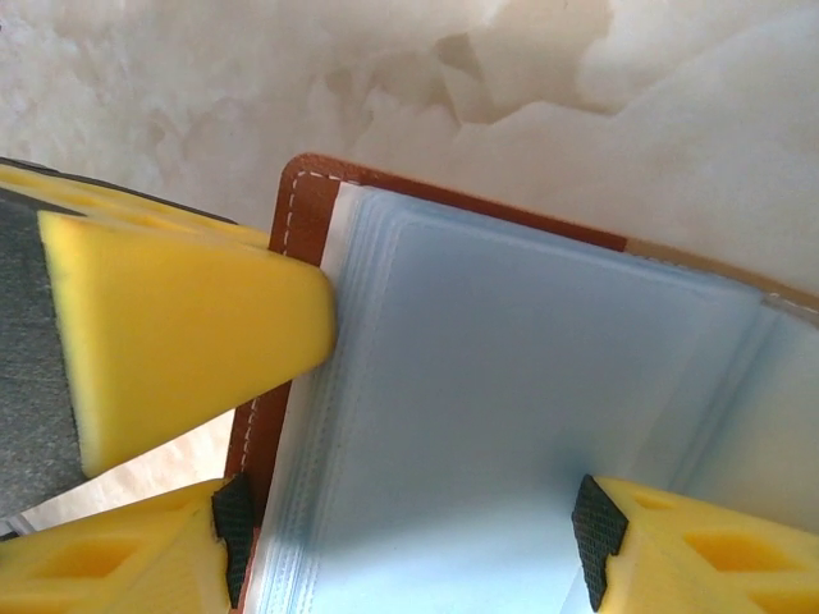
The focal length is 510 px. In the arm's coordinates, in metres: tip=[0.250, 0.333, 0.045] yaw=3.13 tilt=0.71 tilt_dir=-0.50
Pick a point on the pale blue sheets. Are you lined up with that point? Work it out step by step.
Pale blue sheets: pixel (512, 384)
Going straight down, the gripper lands at: (413, 502)
Gap right in the picture ≈ 0.017 m
Gap up in the picture ≈ 0.024 m
Picture right, in the arm's axes = (cos(yaw), sin(yaw)) = (cos(3.13), sin(3.13)) = (-1.000, 0.012)
Picture up, in the arm's axes = (-sin(yaw), cos(yaw)) = (-0.012, -1.000)
Move = gap right × picture right + gap up × picture up = 0.017 × (-1.000, 0.012) + 0.024 × (-0.012, -1.000) = (-0.017, -0.024) m
Target = tip + move = (0.250, 0.333) + (-0.017, -0.024) = (0.233, 0.309) m
Length of the move = √((-0.017)² + (-0.024)²) = 0.029 m
Lined up (within 0.02 m)? 0.029 ≥ 0.02, so no
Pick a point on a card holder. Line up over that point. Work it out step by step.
Card holder: pixel (305, 192)
Going straight down, the gripper lands at: (413, 502)
Gap right in the picture ≈ -0.010 m
Gap up in the picture ≈ 0.056 m
Picture right, in the arm's axes = (cos(yaw), sin(yaw)) = (cos(3.13), sin(3.13)) = (-1.000, 0.012)
Picture up, in the arm's axes = (-sin(yaw), cos(yaw)) = (-0.012, -1.000)
Move = gap right × picture right + gap up × picture up = -0.010 × (-1.000, 0.012) + 0.056 × (-0.012, -1.000) = (0.009, -0.056) m
Target = tip + move = (0.250, 0.333) + (0.009, -0.056) = (0.259, 0.277) m
Length of the move = √(0.009² + (-0.056)²) = 0.057 m
Lined up already (within 0.02 m)? 0.057 ≥ 0.02, so no
